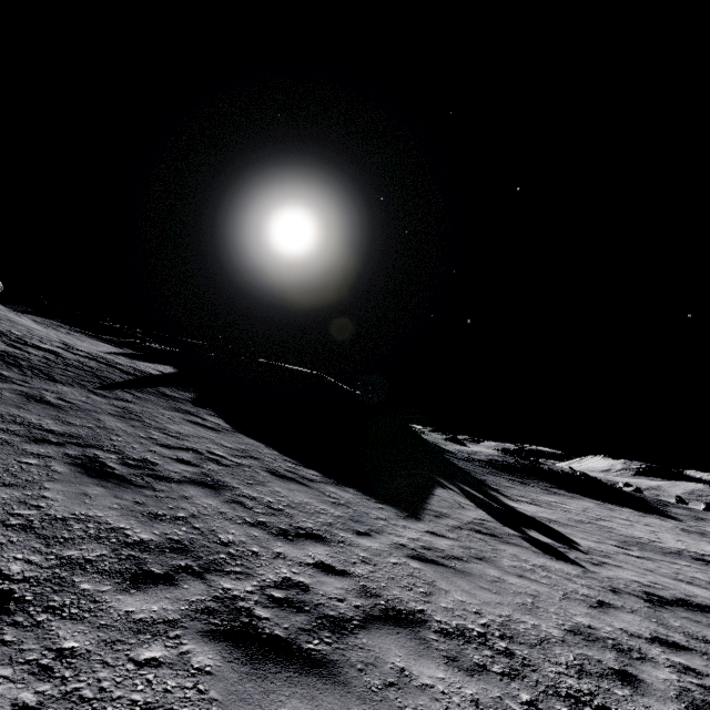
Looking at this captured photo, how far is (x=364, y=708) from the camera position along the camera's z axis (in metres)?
2.85

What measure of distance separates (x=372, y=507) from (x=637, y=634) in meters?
5.27

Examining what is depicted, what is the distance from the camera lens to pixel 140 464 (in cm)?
659

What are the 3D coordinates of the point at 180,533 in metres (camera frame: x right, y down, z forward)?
(-2.32, 2.37, 4.72)

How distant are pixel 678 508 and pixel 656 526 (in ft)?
84.3

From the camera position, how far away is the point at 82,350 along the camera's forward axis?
18.9 meters

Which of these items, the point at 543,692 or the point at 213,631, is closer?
the point at 213,631

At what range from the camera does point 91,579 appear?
3379mm

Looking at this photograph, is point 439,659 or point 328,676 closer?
point 328,676

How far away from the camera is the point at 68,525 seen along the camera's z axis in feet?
13.4

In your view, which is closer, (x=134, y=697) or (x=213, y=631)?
(x=134, y=697)

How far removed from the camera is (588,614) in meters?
6.14

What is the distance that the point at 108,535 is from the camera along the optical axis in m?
4.14

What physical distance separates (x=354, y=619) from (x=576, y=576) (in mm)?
6852

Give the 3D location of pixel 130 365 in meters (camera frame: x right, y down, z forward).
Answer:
(-12.25, 0.57, 19.36)

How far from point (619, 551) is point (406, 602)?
1217cm

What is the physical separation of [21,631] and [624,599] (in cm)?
989

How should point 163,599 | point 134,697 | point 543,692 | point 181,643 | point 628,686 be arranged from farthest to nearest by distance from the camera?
1. point 628,686
2. point 543,692
3. point 163,599
4. point 181,643
5. point 134,697

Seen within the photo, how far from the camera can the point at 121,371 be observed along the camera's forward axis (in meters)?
16.4

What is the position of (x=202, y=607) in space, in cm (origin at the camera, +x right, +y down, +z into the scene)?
(-149, 247, 347)

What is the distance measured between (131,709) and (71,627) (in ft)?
3.07

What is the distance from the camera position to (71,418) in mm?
7742

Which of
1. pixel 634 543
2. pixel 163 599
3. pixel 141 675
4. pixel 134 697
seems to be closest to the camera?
pixel 134 697
